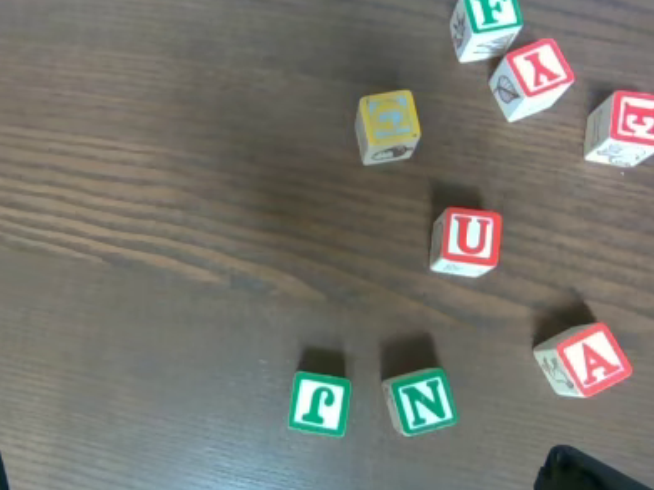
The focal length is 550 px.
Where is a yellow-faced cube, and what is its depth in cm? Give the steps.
Position in the image: (387, 117)
Opposite edges: (382, 95), (393, 159)
Size in pixels = √((393 − 382)² + (159 − 95)²) = 65 px
True size ≈ 3.7 cm
Distance = focal length × true size / size in pixels = 550 × 3.7 / 65 = 31.3 cm
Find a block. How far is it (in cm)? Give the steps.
Position in the image: (532, 79)
Opposite edges: (517, 50), (546, 108)
Size in pixels = √((546 − 517)² + (108 − 50)²) = 65 px
True size ≈ 3.9 cm
Distance = focal length × true size / size in pixels = 550 × 3.9 / 65 = 33.0 cm
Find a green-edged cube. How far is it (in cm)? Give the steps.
Position in the image: (320, 405)
Opposite edges: (291, 399), (348, 409)
Size in pixels = √((348 − 291)² + (409 − 399)²) = 58 px
True size ≈ 3.1 cm
Distance = focal length × true size / size in pixels = 550 × 3.1 / 58 = 29.4 cm
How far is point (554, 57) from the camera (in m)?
0.311
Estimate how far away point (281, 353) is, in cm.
32.3
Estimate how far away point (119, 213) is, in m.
0.344
